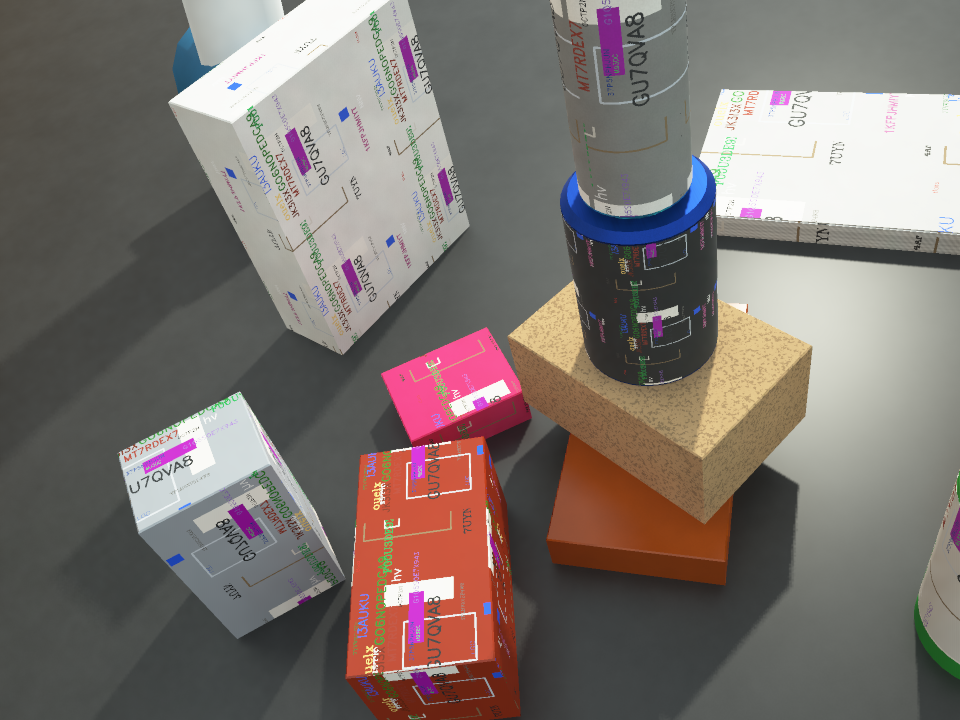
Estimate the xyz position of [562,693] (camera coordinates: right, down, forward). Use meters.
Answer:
(0.044, 0.178, 0.482)

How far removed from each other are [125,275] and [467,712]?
1.727 ft

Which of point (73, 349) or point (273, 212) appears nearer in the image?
point (273, 212)

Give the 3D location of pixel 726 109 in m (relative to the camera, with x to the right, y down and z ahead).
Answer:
(0.207, -0.210, 0.756)

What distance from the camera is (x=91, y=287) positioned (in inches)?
31.71

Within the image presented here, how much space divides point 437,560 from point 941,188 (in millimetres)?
455

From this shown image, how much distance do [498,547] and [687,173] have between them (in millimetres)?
225

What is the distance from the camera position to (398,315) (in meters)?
0.701

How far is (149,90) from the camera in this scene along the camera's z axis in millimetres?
1030

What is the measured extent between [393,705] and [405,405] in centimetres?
20.1

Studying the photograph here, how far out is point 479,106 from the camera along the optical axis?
87.0cm

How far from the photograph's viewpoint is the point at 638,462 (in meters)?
0.511

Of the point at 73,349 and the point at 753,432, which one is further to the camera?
the point at 73,349

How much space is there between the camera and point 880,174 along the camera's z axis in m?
0.667

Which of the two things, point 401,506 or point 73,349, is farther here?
point 73,349

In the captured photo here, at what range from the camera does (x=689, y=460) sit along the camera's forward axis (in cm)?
46.3

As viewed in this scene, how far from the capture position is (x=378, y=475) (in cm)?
50.9
